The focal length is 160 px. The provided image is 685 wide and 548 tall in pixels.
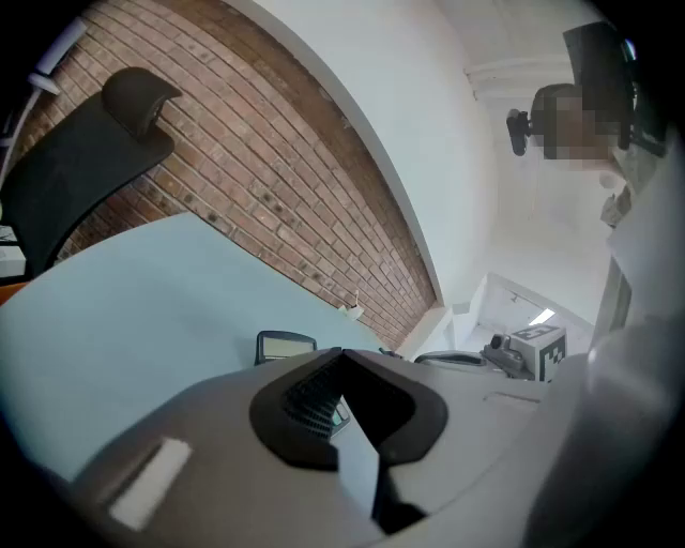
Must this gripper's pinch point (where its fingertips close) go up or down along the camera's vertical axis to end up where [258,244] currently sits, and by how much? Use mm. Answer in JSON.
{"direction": "up", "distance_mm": 162}

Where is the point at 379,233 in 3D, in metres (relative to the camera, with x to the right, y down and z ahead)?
(0.214, -0.221, 0.897)

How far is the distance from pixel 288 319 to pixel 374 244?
0.668m

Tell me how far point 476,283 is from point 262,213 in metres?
2.302

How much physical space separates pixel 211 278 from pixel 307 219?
469mm

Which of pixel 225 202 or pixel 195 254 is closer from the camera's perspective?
pixel 195 254

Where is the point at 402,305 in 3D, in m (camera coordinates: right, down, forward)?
(0.542, 0.295, 1.369)

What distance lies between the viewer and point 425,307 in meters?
1.694

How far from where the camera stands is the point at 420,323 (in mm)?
1745

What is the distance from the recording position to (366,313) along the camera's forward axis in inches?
44.17

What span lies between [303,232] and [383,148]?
487 millimetres

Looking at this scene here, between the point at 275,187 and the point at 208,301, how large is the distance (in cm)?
48.9

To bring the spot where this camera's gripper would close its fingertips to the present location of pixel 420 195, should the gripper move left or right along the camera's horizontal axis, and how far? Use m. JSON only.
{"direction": "right", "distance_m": 0.394}

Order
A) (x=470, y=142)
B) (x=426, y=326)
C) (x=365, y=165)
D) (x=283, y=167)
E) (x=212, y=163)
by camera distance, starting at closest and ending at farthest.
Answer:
(x=212, y=163), (x=283, y=167), (x=365, y=165), (x=470, y=142), (x=426, y=326)

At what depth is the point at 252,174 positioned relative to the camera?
18.78 inches

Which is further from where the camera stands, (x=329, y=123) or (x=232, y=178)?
(x=329, y=123)

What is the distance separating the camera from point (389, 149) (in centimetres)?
55.7

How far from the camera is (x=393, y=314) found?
1343 millimetres

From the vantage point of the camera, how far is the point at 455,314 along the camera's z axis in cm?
179.1

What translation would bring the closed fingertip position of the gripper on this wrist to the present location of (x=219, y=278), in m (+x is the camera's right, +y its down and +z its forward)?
(-0.260, -0.040, 0.179)

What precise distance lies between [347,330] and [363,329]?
301 mm

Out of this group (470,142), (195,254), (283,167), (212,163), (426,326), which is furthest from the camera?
(426,326)

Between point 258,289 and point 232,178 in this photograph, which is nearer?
point 258,289

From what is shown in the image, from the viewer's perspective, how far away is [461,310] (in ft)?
5.617

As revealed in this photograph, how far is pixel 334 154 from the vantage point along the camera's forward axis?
0.593m

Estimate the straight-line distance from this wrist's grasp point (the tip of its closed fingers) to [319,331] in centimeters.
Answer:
38.5

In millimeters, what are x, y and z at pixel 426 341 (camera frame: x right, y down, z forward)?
(959, 791, 1631)
